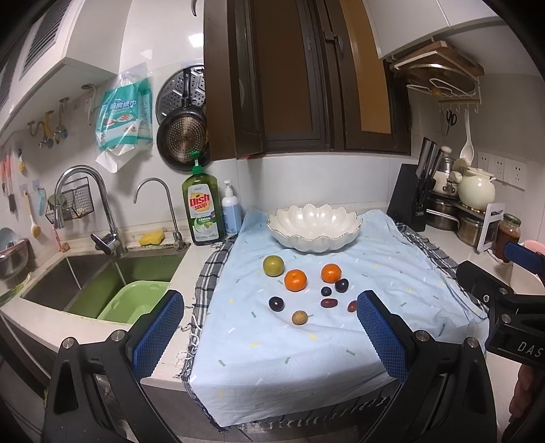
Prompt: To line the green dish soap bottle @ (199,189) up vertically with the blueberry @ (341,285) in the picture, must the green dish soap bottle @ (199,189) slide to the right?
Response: Yes

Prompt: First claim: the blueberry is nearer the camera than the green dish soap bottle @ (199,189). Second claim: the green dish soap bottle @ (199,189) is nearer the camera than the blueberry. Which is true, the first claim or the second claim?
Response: The first claim

